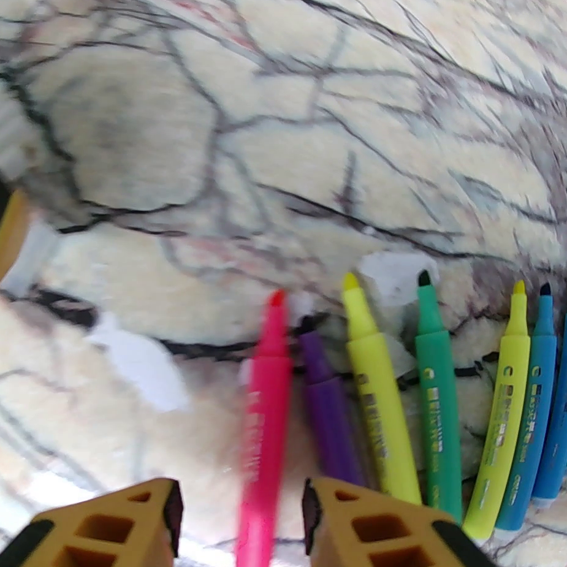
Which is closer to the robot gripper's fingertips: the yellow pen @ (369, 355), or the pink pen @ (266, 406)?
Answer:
pink pen
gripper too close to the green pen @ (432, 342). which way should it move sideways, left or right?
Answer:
left
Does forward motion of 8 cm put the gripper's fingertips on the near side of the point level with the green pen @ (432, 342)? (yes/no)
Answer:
no
